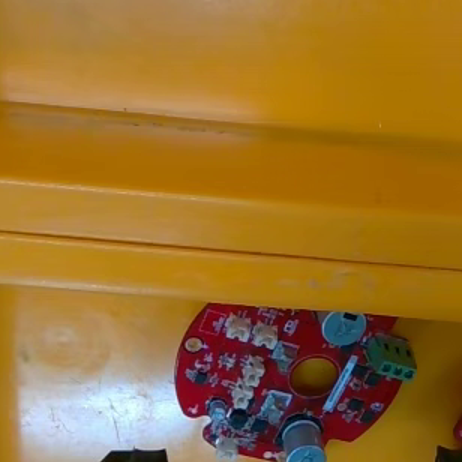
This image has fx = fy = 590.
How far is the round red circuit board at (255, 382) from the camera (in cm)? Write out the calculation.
Real size: about 8.9 cm
Opposite edges: (175, 376), (395, 393)
Size in pixels = sqrt((395 - 175)^2 + (393 - 376)^2) = 221 px
Distance from the camera = focal length * real size / size in pixels = 590 * 8.9 / 221 = 23.8 cm
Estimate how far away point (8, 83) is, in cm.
20.6
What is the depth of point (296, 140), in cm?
20.4
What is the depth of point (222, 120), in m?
0.21
